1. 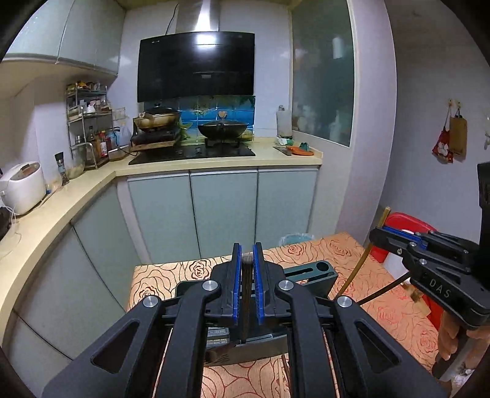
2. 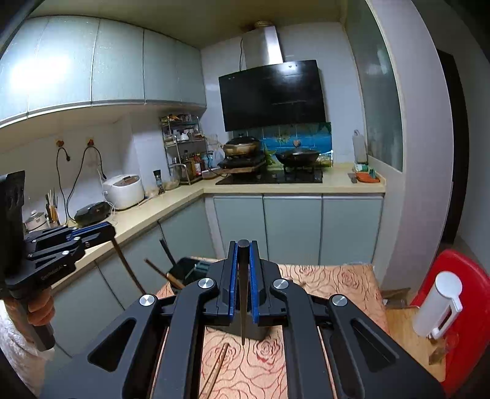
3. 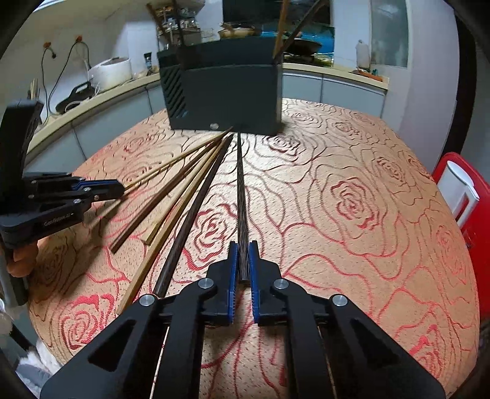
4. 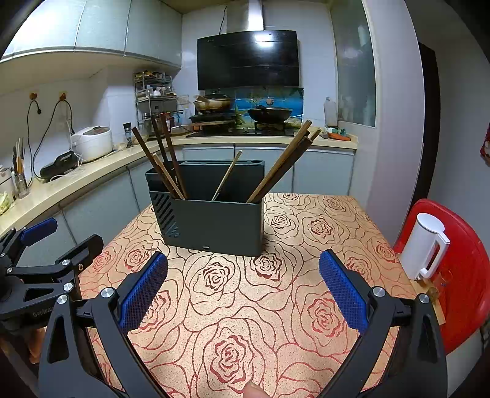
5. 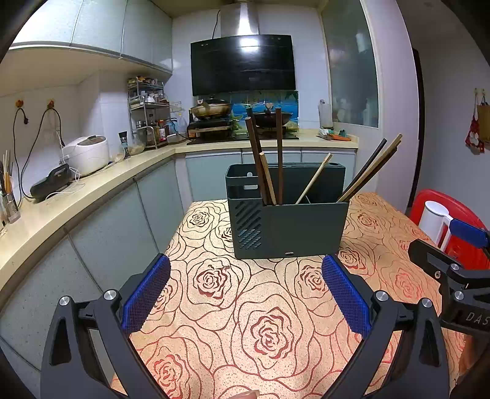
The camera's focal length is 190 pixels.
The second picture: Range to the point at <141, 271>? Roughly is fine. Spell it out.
eighty-two centimetres

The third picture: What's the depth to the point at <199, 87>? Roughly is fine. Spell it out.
twenty-six centimetres

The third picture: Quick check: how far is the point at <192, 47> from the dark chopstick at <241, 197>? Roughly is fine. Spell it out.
twenty-nine centimetres

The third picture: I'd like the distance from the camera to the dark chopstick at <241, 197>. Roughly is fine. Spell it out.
eighteen centimetres

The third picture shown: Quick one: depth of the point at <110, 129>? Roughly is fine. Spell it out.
sixty-two centimetres

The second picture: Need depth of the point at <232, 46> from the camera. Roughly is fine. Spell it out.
one hundred thirty-four centimetres

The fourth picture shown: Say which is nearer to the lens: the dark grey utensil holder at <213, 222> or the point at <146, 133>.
the dark grey utensil holder at <213, 222>

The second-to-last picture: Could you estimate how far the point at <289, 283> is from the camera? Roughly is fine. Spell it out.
twenty-eight centimetres

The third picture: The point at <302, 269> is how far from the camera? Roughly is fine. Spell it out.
twelve centimetres

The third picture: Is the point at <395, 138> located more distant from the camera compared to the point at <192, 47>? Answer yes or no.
yes

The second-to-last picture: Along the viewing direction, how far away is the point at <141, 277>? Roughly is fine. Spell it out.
eight centimetres

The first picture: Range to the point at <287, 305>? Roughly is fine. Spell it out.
seven centimetres

